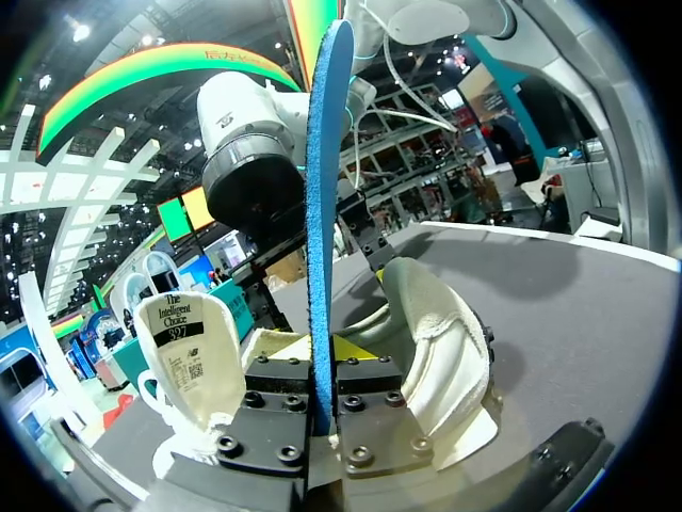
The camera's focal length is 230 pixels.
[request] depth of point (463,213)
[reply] Approximately 220 cm.
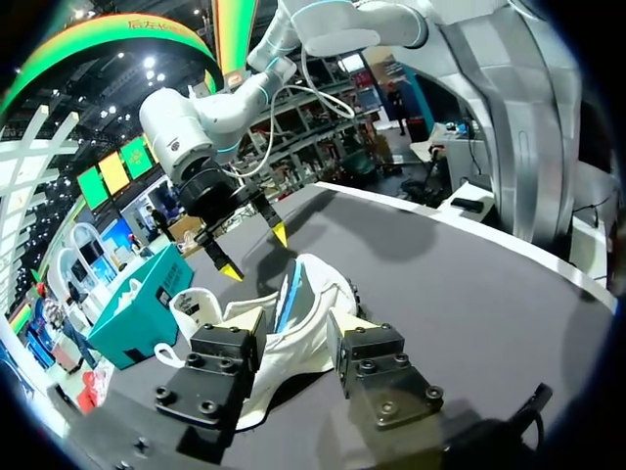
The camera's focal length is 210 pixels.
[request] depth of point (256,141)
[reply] Approximately 206 cm.
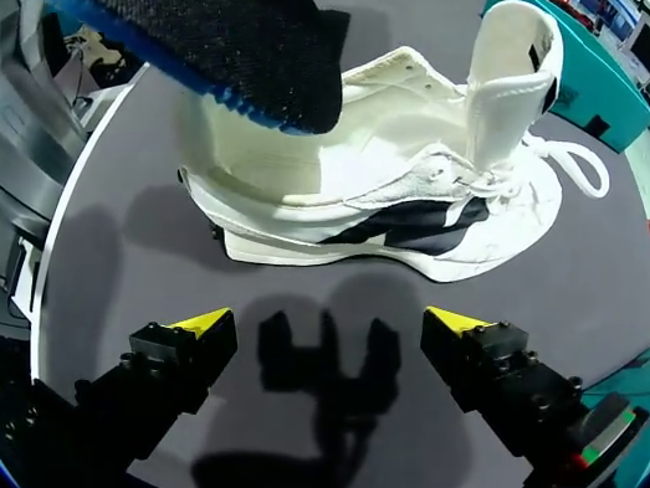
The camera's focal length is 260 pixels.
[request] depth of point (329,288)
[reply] Approximately 19 cm.
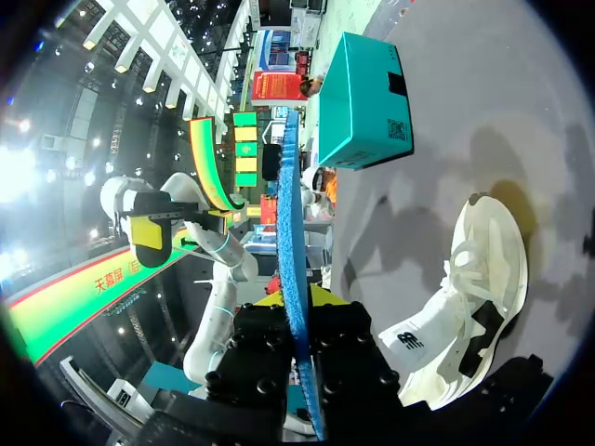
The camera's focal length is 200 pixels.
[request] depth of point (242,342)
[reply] Approximately 7 cm.
